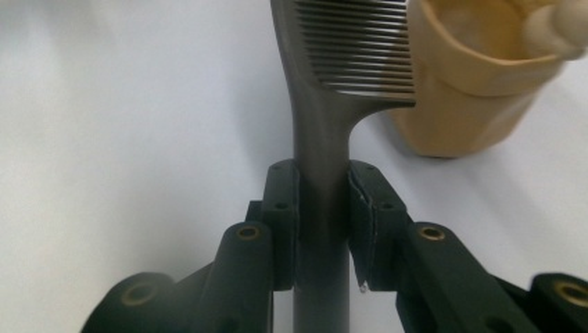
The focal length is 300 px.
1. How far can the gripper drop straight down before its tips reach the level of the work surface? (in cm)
~6.7 cm.
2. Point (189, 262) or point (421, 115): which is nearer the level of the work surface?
Point (189, 262).
